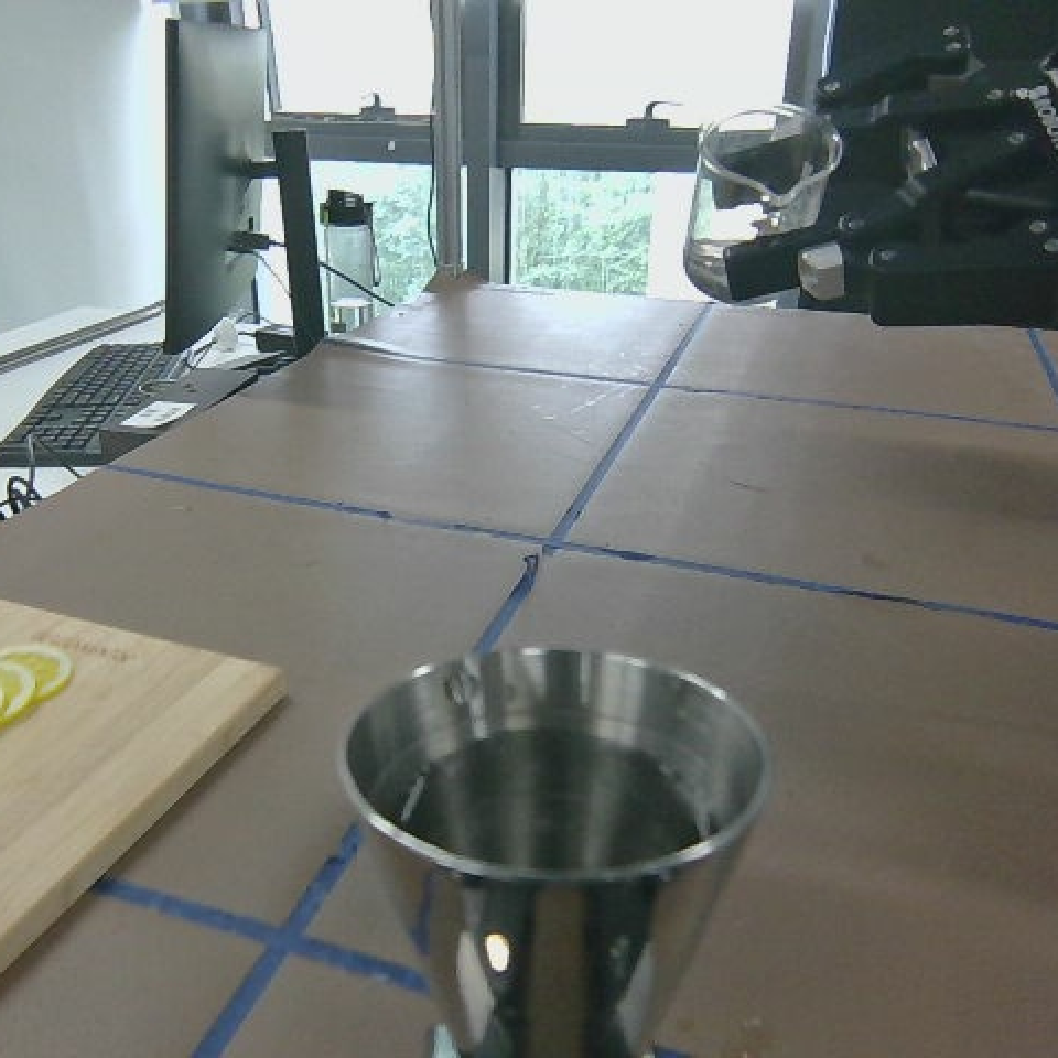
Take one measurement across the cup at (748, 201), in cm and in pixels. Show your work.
Physical size: about 4.5 cm
Edge pixels: (694, 194), (819, 211)
Size in pixels = sqrt((819 - 694)^2 + (211 - 194)^2) = 126 px
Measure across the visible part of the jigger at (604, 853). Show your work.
Physical size: about 6.6 cm
Edge pixels: (369, 853), (737, 853)
Size in pixels = 737 - 369 = 368 px
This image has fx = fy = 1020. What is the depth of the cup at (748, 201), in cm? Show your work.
Distance from the camera = focal length * physical size / size in pixels = 1020 * 4.5 / 126 = 36.4 cm
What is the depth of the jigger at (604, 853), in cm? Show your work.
Distance from the camera = focal length * physical size / size in pixels = 1020 * 6.6 / 368 = 18.3 cm
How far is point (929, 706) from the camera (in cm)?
57.0
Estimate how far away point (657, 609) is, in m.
0.664
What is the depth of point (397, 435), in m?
0.950
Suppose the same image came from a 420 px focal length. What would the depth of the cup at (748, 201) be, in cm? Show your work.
Distance from the camera = focal length * physical size / size in pixels = 420 * 4.5 / 126 = 15.0 cm
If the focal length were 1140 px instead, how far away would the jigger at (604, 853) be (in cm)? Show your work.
Distance from the camera = focal length * physical size / size in pixels = 1140 * 6.6 / 368 = 20.4 cm
